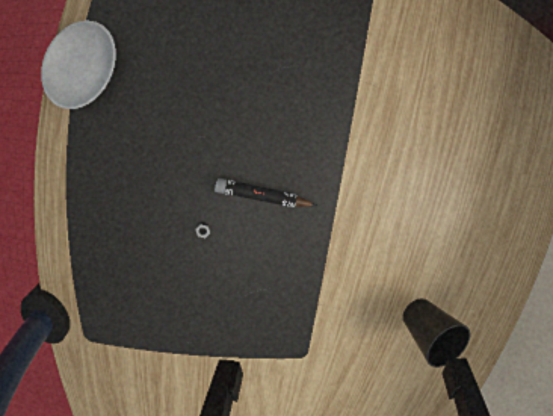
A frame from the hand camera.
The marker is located 285 millimeters from the end effector's fingertips.
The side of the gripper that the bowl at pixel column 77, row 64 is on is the left.
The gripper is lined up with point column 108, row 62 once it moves 265 millimeters to the left and 131 millimeters up.
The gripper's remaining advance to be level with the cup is 230 millimeters.
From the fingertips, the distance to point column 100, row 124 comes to 383 millimeters.
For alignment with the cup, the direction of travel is right.
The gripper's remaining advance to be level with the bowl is 259 millimeters.
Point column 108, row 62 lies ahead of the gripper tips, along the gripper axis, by 265 millimeters.
